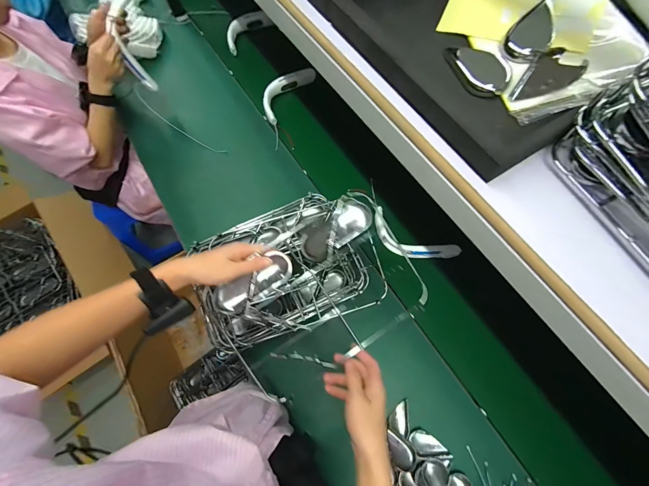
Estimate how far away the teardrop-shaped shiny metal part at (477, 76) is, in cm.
32.7
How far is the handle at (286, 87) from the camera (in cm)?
92.1
